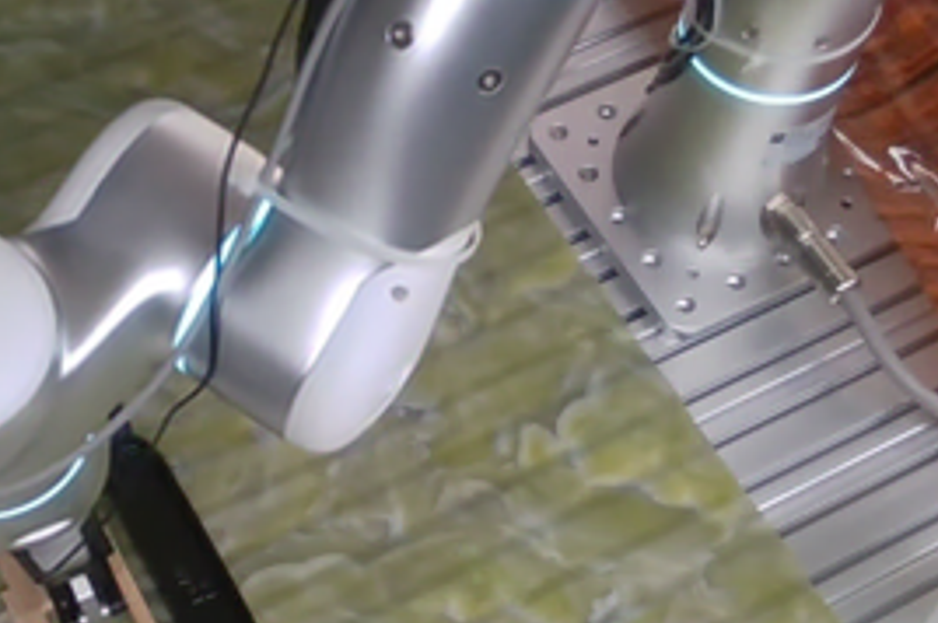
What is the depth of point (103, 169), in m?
0.674
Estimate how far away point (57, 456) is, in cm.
71.7
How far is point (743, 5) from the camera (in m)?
1.025
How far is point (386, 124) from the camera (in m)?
0.621
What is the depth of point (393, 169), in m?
0.630
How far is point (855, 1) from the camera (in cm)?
100.9
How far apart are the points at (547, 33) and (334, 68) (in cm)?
8.4
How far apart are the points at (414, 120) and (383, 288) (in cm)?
7.2
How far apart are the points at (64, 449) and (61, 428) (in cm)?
2.7
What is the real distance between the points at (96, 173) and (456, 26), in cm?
17.0
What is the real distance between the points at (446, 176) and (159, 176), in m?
0.126
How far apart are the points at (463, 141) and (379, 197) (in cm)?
4.0
